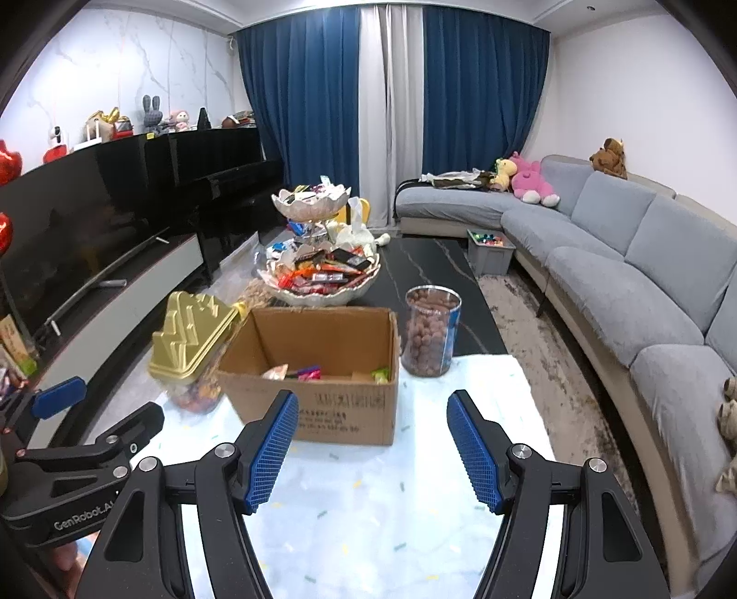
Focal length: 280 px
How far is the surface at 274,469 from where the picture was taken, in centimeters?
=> I'd say 9.2 centimeters.
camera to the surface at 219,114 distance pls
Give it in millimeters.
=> Maybe 1904 millimeters.
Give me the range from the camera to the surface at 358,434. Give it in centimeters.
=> About 37.4 centimeters from the camera.
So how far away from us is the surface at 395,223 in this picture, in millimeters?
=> Close to 2519 millimeters.
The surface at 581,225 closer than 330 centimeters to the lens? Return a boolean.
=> true
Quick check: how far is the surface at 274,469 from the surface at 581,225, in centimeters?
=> Somewhere around 213.8 centimeters.
